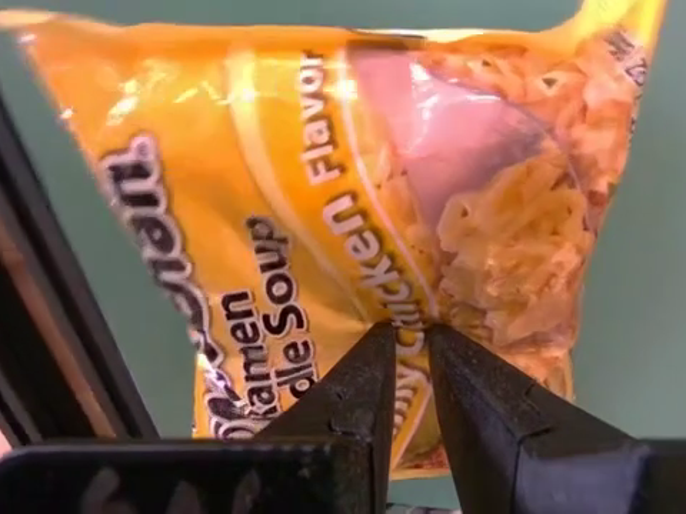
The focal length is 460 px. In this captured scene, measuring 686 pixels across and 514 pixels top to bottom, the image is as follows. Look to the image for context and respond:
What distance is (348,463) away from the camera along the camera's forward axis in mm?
40

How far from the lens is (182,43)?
3.40 inches

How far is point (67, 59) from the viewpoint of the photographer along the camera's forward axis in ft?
0.284

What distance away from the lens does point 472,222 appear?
0.303 ft

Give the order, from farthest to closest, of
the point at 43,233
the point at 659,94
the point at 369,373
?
1. the point at 43,233
2. the point at 659,94
3. the point at 369,373

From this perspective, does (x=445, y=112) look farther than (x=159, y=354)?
No

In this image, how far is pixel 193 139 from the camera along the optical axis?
87 millimetres

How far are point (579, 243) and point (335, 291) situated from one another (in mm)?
54

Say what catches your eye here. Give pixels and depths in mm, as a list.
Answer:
- black frame rail [12, 287]: 183 mm
- yellow-orange Maruchan packet [342, 187]: 90 mm

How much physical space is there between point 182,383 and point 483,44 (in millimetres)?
166

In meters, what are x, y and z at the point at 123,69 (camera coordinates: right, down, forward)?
(-0.040, -0.034, 0.087)

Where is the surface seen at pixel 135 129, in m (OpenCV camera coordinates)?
(-0.038, -0.024, 0.088)

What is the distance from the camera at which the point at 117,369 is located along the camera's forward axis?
19.4cm

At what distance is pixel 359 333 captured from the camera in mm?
108

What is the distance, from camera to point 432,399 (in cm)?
11.0

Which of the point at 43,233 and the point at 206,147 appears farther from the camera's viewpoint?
the point at 43,233

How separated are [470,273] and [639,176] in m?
0.057

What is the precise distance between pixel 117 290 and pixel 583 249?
157 mm
